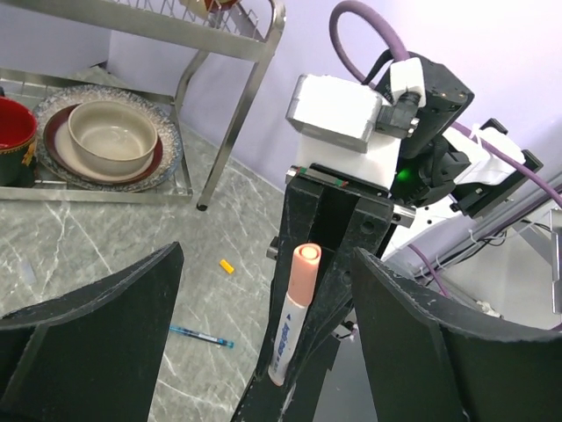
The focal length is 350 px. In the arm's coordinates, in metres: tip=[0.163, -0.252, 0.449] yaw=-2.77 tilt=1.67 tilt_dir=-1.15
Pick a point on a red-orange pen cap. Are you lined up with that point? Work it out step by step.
Red-orange pen cap: at (307, 254)
Where the gripper would land if lowered straight down: below the image
Gap right in the image ≈ 0.017 m
Gap up in the image ≈ 0.001 m
Image right, in the arm's axes = (cos(yaw), sin(yaw)) = (cos(-2.77), sin(-2.77)) = (-0.932, -0.363)
Image up, in the arm's axes = (-sin(yaw), cos(yaw)) = (0.363, -0.932)
Move = gap right × image right + gap up × image up = 0.017 × (-0.932, -0.363) + 0.001 × (0.363, -0.932) = (-0.015, -0.007) m
New position = tip + move = (0.163, -0.252) + (-0.015, -0.007) = (0.148, -0.259) m
Length of the move = √((-0.015)² + (-0.007)²) = 0.017 m
Lined up (within 0.02 m)? 0.017 < 0.02, so yes
